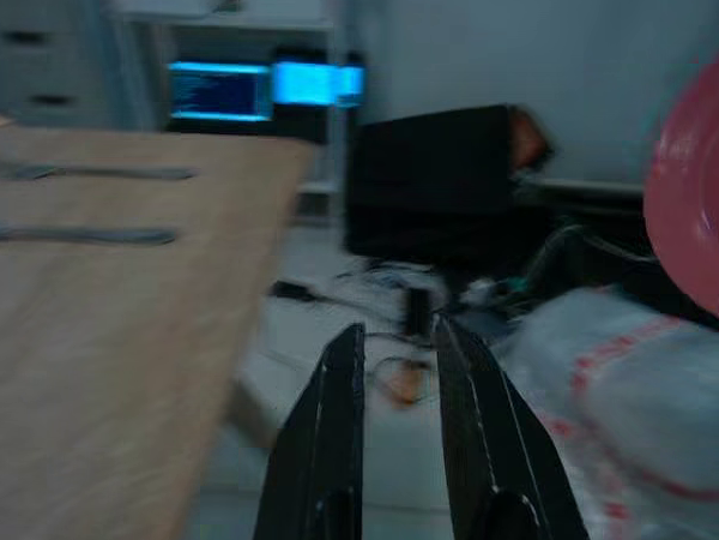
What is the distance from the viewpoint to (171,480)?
0.852 ft

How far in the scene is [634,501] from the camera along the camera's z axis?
36.40 inches

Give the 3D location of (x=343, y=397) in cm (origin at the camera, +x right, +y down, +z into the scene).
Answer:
(-0.2, 2.1, 8.1)

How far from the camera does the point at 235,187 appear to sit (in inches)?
18.52

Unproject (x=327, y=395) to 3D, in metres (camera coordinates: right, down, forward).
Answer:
(-0.005, 0.020, 0.081)

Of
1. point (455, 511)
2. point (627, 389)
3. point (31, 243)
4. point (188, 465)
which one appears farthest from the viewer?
point (627, 389)

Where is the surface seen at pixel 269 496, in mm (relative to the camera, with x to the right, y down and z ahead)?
(-13, 32, 71)

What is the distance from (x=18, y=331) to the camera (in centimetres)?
34.2

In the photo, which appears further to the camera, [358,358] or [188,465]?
[188,465]

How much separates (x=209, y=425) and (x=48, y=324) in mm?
154

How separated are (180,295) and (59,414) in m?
0.108

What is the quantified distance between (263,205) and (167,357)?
174 mm

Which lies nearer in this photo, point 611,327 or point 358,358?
point 358,358

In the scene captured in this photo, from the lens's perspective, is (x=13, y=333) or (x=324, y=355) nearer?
(x=324, y=355)

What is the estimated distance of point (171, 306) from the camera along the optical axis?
35.7cm

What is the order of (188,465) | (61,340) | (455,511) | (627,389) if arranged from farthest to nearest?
(627,389)
(61,340)
(188,465)
(455,511)

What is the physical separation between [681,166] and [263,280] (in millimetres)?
324

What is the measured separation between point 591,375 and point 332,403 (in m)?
0.944

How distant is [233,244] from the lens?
1.340 feet

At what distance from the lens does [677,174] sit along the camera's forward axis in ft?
1.229

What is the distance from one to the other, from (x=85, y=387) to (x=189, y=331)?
69mm

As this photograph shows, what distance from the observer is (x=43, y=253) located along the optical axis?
0.405m

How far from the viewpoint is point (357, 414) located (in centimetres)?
7.9
